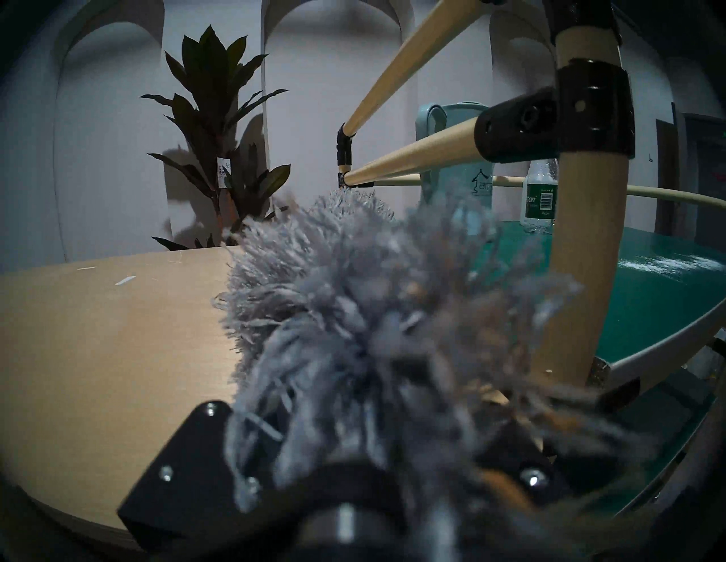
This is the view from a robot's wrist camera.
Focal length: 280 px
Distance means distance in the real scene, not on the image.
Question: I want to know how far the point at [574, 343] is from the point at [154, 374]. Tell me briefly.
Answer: Straight line: 0.226 m.

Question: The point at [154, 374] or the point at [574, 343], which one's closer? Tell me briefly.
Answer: The closer one is the point at [574, 343].

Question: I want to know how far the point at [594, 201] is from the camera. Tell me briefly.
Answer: Roughly 0.088 m.

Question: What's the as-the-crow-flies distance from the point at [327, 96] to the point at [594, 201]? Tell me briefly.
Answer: approx 1.697 m

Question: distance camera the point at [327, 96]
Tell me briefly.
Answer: Approximately 1.445 m.

